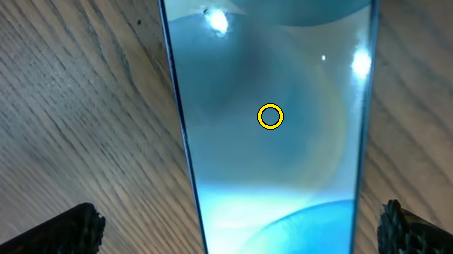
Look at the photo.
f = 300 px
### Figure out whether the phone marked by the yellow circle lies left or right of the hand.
right

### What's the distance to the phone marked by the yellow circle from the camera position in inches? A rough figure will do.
around 5 inches

